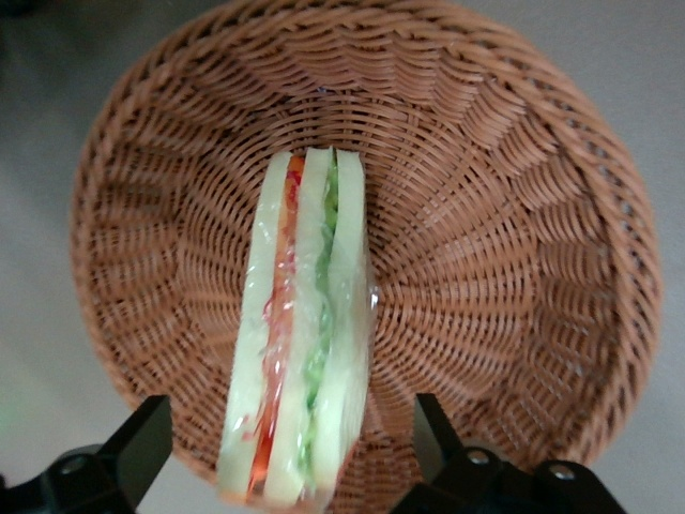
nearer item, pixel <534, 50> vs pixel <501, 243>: pixel <534, 50>
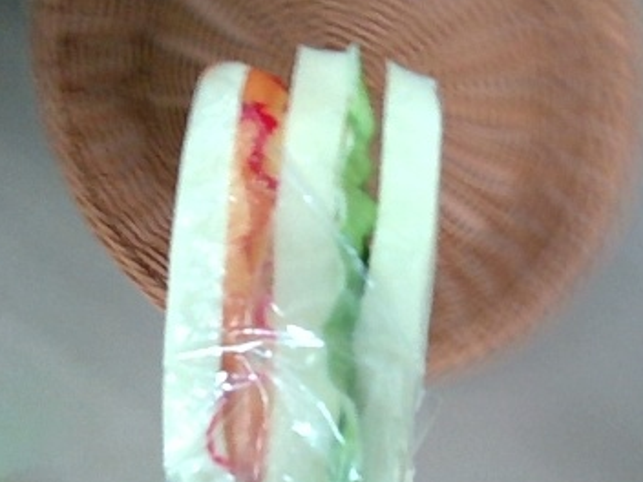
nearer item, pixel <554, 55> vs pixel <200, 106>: pixel <200, 106>
